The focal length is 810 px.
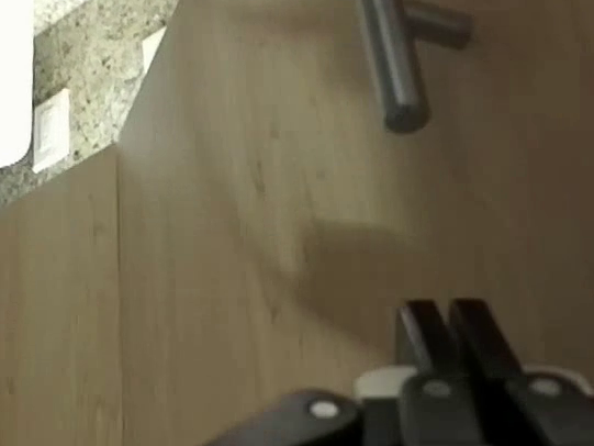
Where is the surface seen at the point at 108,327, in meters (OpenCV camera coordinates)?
(-0.126, 0.070, 0.533)

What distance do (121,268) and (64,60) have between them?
747 mm

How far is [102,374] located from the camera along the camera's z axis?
0.520 m

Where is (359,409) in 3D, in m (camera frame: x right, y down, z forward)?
(0.010, 0.029, 0.122)

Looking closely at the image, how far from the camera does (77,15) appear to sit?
3.989 ft

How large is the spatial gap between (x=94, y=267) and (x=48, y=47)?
75.8cm

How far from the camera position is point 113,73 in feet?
3.646

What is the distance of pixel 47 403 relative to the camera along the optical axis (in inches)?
21.33

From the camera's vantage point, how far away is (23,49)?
3.614ft

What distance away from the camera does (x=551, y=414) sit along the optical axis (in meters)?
0.119

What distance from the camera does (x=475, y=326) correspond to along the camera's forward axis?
153 mm

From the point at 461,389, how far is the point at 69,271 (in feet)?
1.604

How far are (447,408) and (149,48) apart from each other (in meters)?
1.029

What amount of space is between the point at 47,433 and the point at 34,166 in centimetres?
68.3

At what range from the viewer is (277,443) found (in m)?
0.110

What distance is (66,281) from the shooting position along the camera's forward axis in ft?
1.898

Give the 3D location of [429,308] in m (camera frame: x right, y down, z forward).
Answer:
(0.027, 0.017, 0.163)
